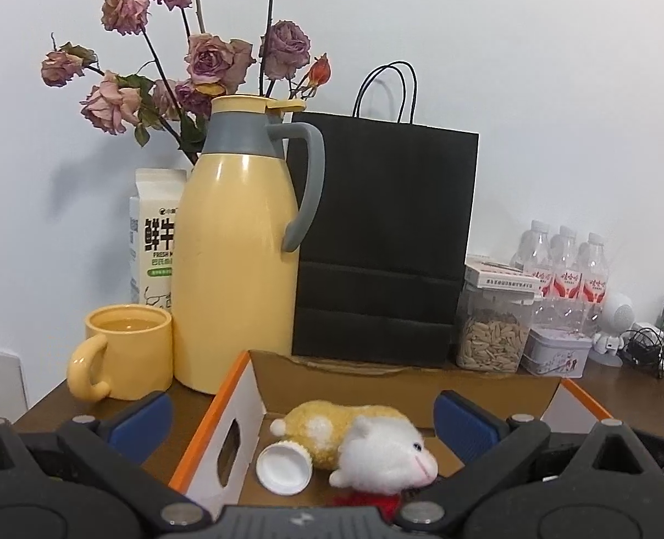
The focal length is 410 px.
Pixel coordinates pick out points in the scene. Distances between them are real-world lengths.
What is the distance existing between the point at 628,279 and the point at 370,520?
2.773ft

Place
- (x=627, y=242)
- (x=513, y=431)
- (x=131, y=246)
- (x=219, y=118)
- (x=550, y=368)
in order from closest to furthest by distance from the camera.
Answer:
(x=513, y=431), (x=219, y=118), (x=131, y=246), (x=550, y=368), (x=627, y=242)

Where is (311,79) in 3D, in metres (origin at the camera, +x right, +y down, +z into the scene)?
(-0.018, -0.195, 0.391)

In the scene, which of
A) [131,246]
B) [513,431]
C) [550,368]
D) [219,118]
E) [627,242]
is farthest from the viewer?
[627,242]

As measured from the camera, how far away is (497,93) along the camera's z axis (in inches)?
23.80

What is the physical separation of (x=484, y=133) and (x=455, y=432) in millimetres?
606

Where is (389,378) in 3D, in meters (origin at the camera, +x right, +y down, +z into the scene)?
(0.054, 0.100, 0.367)

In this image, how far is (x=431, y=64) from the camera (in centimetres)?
59.6

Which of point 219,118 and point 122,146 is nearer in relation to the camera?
point 219,118

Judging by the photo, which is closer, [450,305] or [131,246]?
[131,246]

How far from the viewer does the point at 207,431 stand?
22.8 centimetres

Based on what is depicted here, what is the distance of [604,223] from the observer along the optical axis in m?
0.65

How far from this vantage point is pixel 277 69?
0.43 metres

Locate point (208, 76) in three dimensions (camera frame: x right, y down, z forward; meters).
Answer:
(-0.131, -0.214, 0.401)

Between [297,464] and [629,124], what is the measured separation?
32.12 inches

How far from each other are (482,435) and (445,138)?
0.47 metres

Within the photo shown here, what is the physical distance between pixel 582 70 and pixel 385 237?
1.706 feet

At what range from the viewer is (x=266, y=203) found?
39.1cm

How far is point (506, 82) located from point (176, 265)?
58.9 cm

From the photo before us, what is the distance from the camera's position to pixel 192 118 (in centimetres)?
51.8

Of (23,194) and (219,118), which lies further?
(23,194)

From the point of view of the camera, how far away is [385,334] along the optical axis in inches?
21.61

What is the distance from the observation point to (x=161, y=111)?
1.613ft
